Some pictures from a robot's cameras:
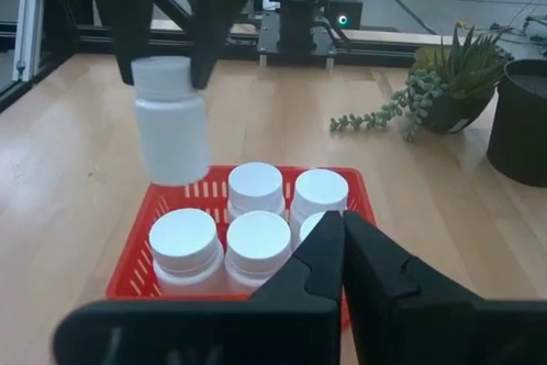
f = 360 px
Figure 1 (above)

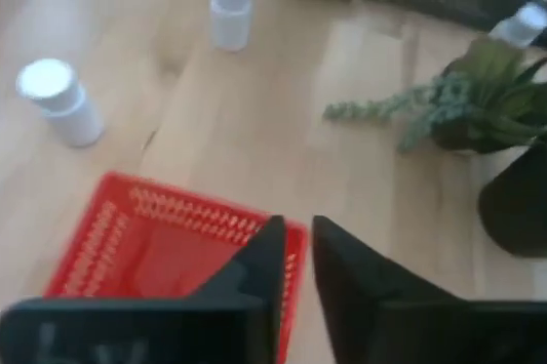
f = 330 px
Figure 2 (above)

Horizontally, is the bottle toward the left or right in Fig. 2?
left

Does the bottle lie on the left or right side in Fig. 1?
left

